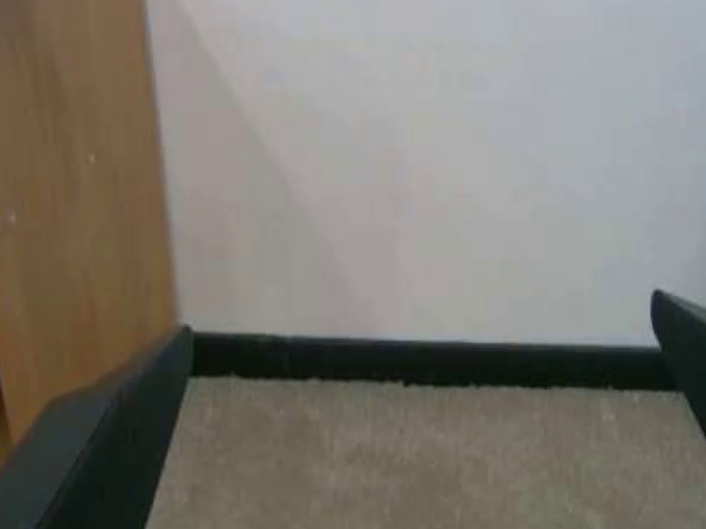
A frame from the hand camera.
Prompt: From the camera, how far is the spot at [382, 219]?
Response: About 74.3 cm

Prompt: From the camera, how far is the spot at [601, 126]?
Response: About 69.3 cm

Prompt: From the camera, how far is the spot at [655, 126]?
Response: About 69.0 cm

